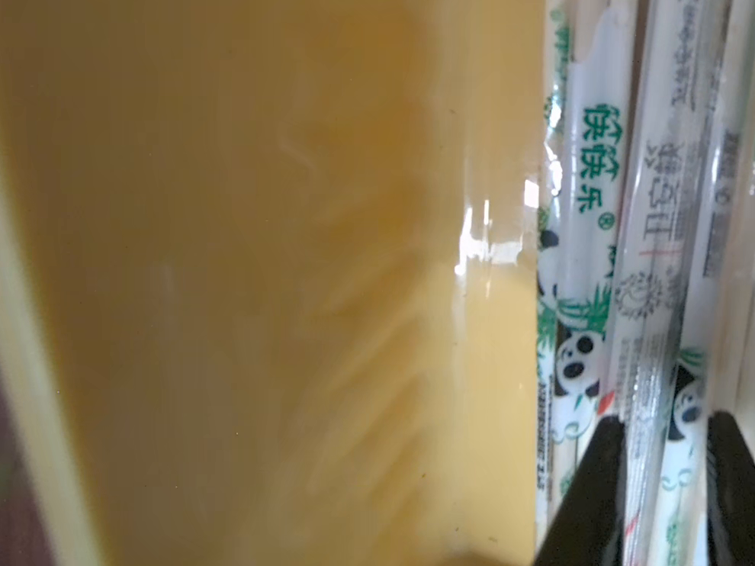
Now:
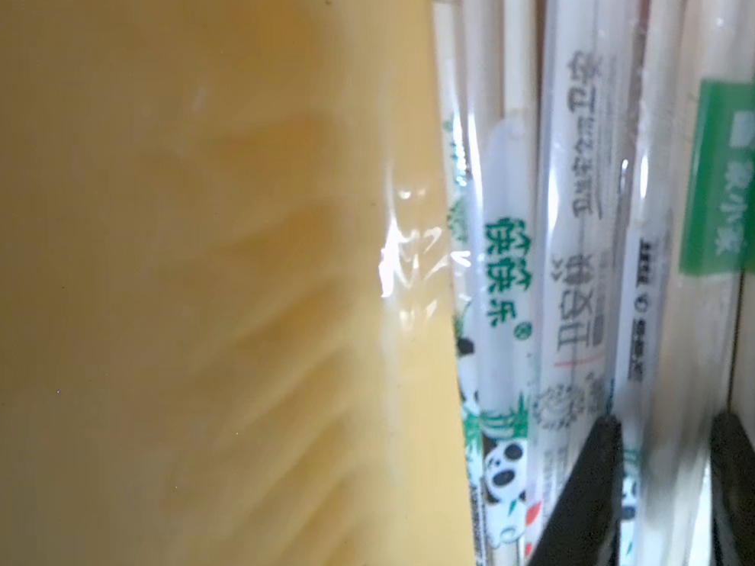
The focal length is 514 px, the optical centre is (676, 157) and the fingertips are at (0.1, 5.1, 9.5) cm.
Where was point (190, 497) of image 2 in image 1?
[276, 381]
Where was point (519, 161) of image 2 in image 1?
[620, 49]
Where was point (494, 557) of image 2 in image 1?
[555, 456]
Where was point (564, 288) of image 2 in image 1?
[655, 176]
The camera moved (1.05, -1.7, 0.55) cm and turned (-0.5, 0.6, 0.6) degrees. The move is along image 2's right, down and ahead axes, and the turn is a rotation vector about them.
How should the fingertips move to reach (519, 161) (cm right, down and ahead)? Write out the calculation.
Match in image 1: (620, 49)
Lens distortion: small
Without the rotation = (620, 49) rotated by (0.5, -0.6, -0.6) degrees = (613, 45)
Parallax in y = 45 − 161 = -116 px
Pixels from centre = 45 − 157 = -112 px
Depth = (focal length × move down − pixels from centre × move ahead) ÷ parallax = (514 × (-1.7) − (-112) × 0.55) ÷ (-116) = (-873.8 − (-61.6)) ÷ (-116) = -812.2 ÷ (-116) = 7.0 cm
Right of the camera = (x − centre x) × depth ÷ focal length = (519 − 676) × 7.0 ÷ 514 = -2.1 cm
Down from the camera = (y − centre y) × depth ÷ focal length = (161 − 157) × 7.0 ÷ 514 = 0.1 cm
Offset = (right, down, depth) − fingertips = (-2.1, 0.1, 7.0) − (0.1, 5.1, 9.5) = (-2.2, -5.0, -2.5) cm
Is that point where the fingertips would close? no
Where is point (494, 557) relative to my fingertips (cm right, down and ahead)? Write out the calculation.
Match in image 1: (555, 456)
Lens distortion: small
Without the rotation = (555, 456) rotated by (0.5, -0.6, -0.6) degrees = (553, 452)
Parallax in y = 452 − 557 = -105 px
Pixels from centre = 452 − 157 = 295 px
Depth = (focal length × move down − pixels from centre × move ahead) ÷ parallax = (514 × (-1.7) − 295 × 0.55) ÷ (-105) = (-873.8 − 162.25) ÷ (-105) = -1036.05 ÷ (-105) = 9.9 cm
Right of the camera ≈ -3.5 cm
Down from the camera ≈ 7.2 cm
Offset = (right, down, depth) − fingertips = (-3.5, 7.2, 9.9) − (0.1, 5.1, 9.5) = (-3.6, 2.1, 0.4) cm
Is that point where the fingertips would close? no
